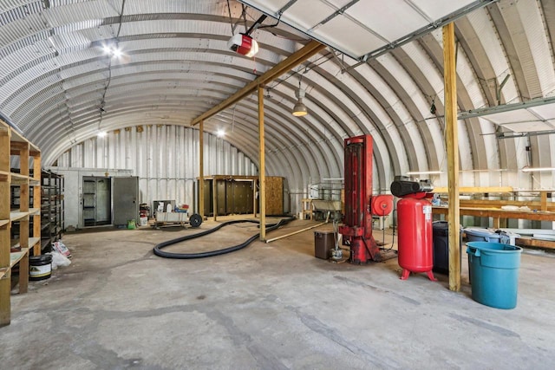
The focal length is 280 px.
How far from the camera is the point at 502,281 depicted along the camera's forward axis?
3146 mm

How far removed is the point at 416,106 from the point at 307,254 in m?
5.10

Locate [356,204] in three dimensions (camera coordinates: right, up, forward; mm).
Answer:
(1491, -358, 5172)

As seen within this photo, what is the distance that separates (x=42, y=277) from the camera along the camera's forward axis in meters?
4.30

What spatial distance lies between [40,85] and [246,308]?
6.54 metres

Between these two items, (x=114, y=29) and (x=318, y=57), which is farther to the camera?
(x=318, y=57)

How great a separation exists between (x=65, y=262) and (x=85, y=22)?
4364mm

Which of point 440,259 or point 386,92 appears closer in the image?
point 440,259

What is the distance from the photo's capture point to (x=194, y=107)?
1129 cm

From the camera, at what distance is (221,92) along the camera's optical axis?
375 inches

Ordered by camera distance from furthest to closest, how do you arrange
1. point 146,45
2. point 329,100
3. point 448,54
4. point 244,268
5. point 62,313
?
1. point 329,100
2. point 146,45
3. point 244,268
4. point 448,54
5. point 62,313

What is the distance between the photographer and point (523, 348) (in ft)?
7.78

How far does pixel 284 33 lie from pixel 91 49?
413cm

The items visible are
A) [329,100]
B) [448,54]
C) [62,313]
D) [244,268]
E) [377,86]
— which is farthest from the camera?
[329,100]

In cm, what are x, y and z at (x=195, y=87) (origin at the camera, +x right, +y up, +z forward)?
(-266, 319, 895)

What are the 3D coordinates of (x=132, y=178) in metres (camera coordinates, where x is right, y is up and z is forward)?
(-5.54, 0.23, 10.50)

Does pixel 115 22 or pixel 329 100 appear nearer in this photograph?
pixel 115 22

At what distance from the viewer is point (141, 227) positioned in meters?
10.7

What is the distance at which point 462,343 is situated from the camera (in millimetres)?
2463

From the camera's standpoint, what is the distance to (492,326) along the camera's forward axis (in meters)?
2.77

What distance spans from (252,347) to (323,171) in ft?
32.8

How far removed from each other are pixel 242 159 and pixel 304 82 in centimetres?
858

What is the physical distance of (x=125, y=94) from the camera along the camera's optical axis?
352 inches
